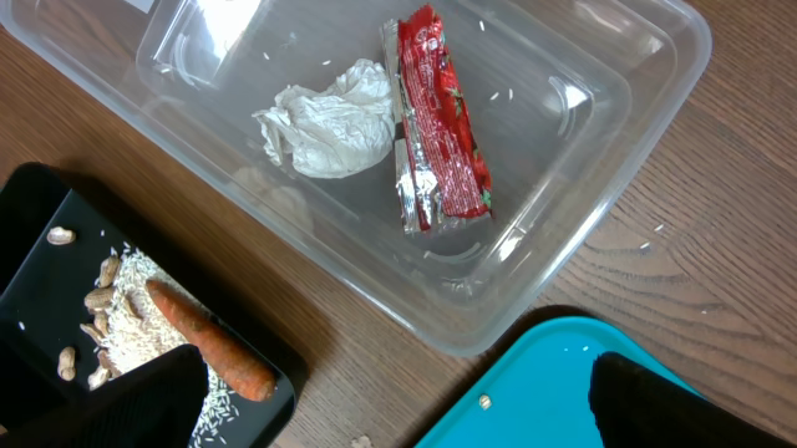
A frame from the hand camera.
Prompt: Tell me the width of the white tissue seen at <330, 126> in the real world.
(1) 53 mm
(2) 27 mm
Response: 1

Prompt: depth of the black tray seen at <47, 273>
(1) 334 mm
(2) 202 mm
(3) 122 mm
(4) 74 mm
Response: 1

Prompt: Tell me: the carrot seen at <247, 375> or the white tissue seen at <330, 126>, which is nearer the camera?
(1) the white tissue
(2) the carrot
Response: 1

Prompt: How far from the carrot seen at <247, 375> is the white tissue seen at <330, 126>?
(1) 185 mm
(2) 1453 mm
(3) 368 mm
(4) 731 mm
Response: 1

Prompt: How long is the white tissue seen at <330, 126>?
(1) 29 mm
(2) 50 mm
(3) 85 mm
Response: 3

